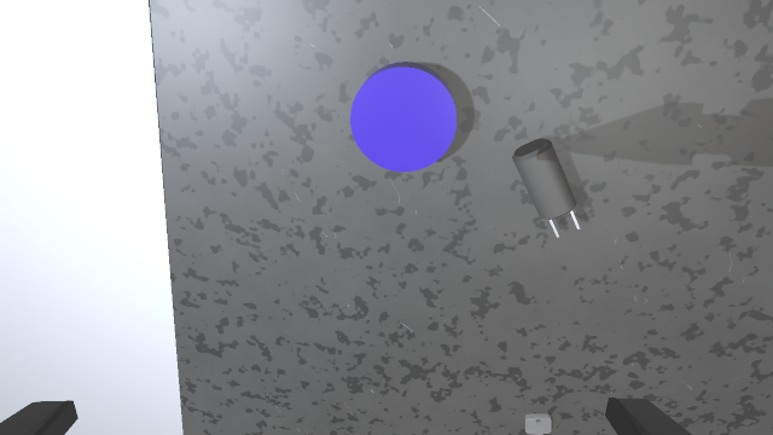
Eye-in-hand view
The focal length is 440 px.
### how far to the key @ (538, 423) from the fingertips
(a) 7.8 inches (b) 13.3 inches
(b) 13.3 inches

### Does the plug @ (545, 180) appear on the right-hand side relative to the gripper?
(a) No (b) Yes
(b) Yes

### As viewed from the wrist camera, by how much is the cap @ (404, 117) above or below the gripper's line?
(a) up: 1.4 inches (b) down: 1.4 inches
(a) up: 1.4 inches

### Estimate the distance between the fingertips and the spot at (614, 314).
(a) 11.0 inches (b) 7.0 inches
(a) 11.0 inches

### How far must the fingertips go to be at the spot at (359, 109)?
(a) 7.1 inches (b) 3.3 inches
(a) 7.1 inches

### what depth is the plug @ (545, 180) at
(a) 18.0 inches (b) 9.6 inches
(b) 9.6 inches

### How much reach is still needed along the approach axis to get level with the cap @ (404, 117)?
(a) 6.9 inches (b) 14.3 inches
(a) 6.9 inches

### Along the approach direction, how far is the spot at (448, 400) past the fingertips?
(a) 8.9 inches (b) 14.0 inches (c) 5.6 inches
(a) 8.9 inches

